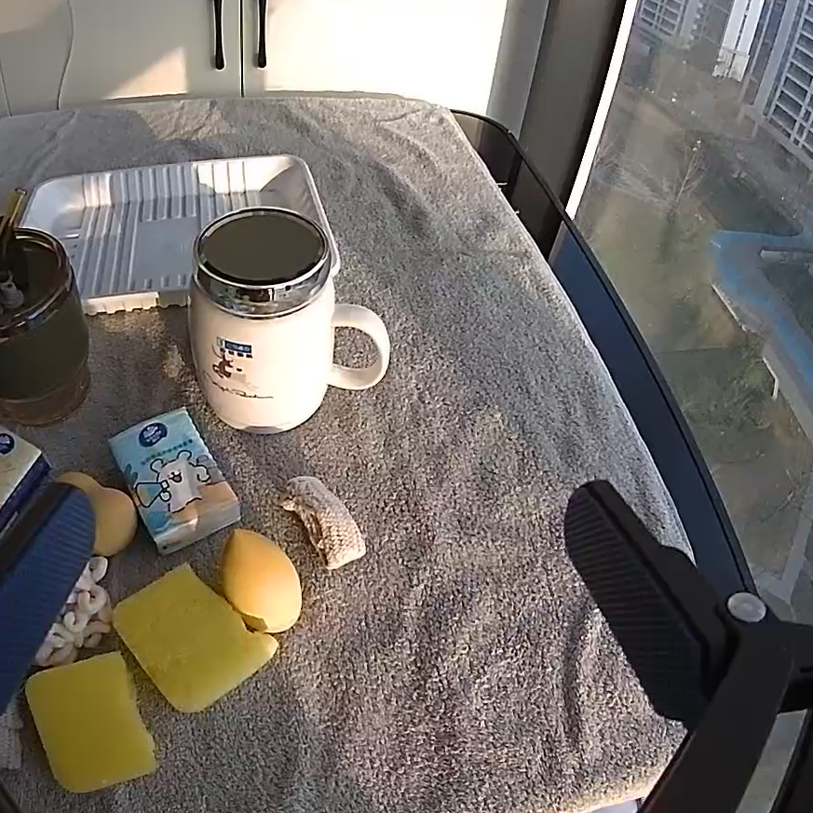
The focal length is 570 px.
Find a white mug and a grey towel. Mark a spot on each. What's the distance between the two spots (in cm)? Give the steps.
White mug: pixel (266, 318), depth ~ 29.8 cm
Grey towel: pixel (453, 692), depth ~ 24.7 cm
Offset in the image plane ~ 21.7 cm
Depth offset = 29.8 - 24.7 = 5.1 cm
Total distance = sqrt(offset in the image plane**2 + depth offset**2) = sqrt(21.7**2 + 5.1**2) = 22.3 cm
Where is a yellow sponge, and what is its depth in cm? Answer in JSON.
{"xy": [194, 645], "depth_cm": 24.1}
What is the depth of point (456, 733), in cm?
23.1
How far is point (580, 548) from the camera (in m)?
0.097
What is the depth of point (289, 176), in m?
0.555
